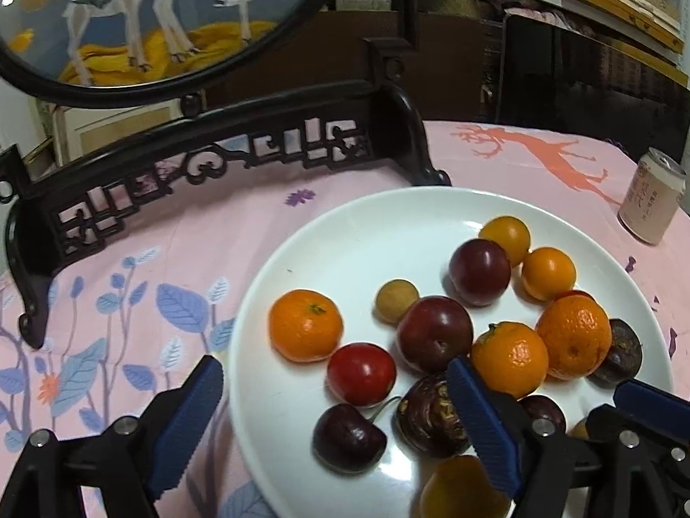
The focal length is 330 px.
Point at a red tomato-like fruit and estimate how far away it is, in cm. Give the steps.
Location: (361, 373)
Edge pixels: (328, 361), (393, 386)
Apparent size = sqrt((393 - 328)**2 + (386 - 361)**2) = 70 px
Real size ~ 3.2 cm
Distance from the camera = focal length * real size / apparent size = 330 * 3.2 / 70 = 15.1 cm
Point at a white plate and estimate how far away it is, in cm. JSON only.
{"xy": [333, 228], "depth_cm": 21.7}
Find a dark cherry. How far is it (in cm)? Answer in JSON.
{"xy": [348, 439], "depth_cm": 11.9}
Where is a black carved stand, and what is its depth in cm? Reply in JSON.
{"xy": [204, 163], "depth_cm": 25.6}
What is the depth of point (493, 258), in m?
0.175
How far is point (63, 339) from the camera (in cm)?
18.8
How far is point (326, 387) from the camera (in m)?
0.162
